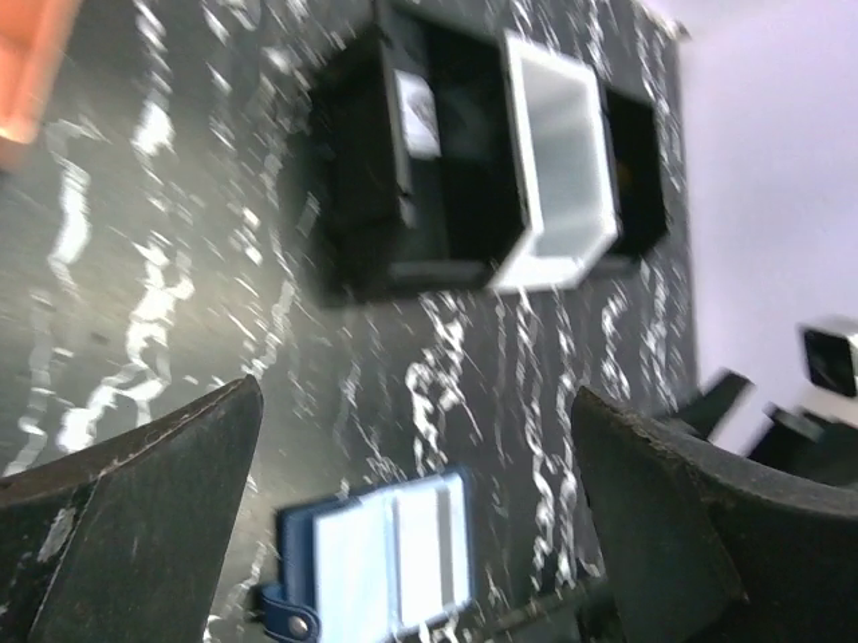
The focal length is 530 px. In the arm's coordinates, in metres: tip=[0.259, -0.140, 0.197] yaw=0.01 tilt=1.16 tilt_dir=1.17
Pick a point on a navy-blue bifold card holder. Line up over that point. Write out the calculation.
Navy-blue bifold card holder: at (377, 563)
Going straight down, the gripper lands at: (189, 391)
Error right in the picture ≈ 0.120 m
Error up in the picture ≈ -0.111 m
Picture right, in the arm's axes = (cos(yaw), sin(yaw)) = (cos(0.01), sin(0.01)) = (1.000, 0.010)
Picture up, in the arm's axes = (-sin(yaw), cos(yaw)) = (-0.010, 1.000)
Move = error right × picture right + error up × picture up = 0.120 × (1.000, 0.010) + (-0.111) × (-0.010, 1.000) = (0.121, -0.110) m
Goal = tip + move = (0.259, -0.140) + (0.121, -0.110) = (0.380, -0.250) m
Distance to move = √(0.121² + (-0.110)²) = 0.164 m
Lined up before moving (within 0.02 m)? 0.164 ≥ 0.02, so no
